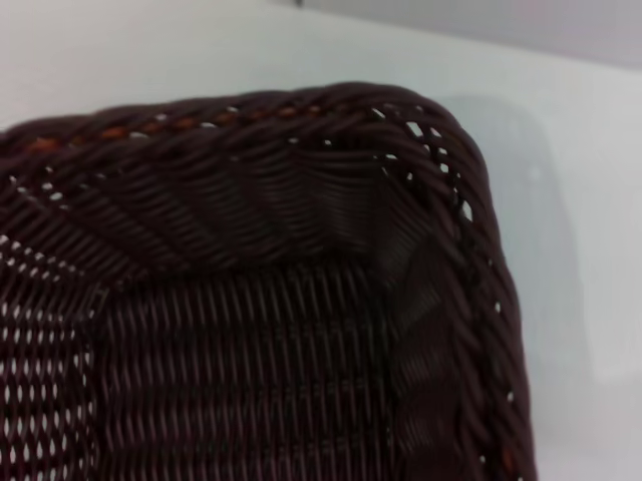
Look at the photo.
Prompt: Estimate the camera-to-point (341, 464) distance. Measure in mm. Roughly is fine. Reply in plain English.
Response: It's 267 mm away.

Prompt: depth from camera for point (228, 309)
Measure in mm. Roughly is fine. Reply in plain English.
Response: It's 287 mm away.

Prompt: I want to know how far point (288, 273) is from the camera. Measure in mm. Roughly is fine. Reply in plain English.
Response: Somewhere near 286 mm.

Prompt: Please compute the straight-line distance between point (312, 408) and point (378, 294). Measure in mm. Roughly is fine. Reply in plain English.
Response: My estimate is 59 mm.

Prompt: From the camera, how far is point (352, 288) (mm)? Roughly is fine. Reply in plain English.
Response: Somewhere near 280 mm.

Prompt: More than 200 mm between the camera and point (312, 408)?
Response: yep

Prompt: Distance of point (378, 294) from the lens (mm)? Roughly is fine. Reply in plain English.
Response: 277 mm, roughly.

